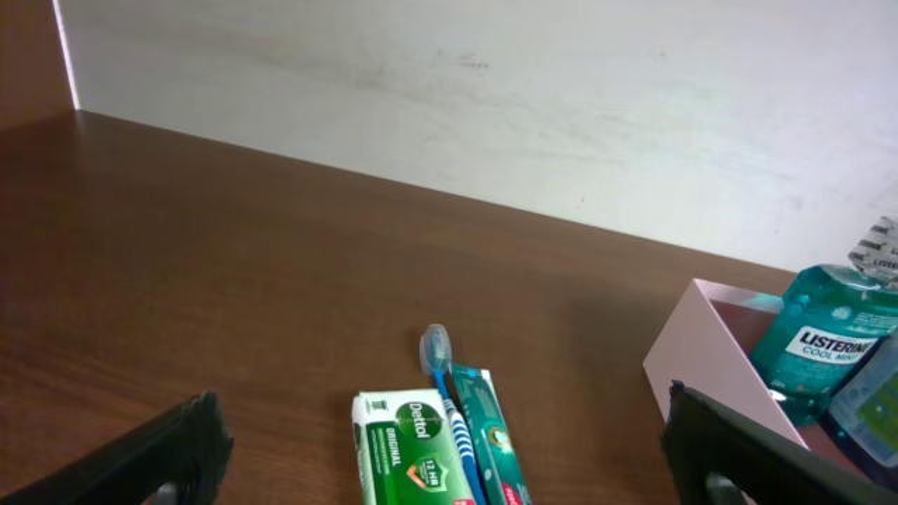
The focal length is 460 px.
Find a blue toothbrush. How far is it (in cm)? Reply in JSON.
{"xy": [435, 351], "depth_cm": 33.0}
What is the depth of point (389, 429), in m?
0.253
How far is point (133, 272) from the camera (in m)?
0.365
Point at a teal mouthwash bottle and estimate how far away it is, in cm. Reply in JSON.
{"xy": [836, 316], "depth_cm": 30.1}
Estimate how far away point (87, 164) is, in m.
0.496
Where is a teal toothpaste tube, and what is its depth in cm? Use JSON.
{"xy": [497, 460], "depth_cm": 26.3}
